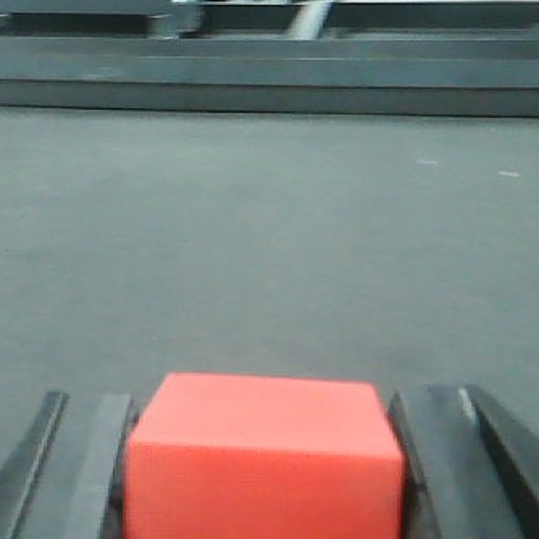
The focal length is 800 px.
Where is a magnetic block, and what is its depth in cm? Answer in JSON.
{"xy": [262, 481], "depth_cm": 9.3}
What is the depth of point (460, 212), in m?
0.808
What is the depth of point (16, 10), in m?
1.804
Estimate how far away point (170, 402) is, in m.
0.104
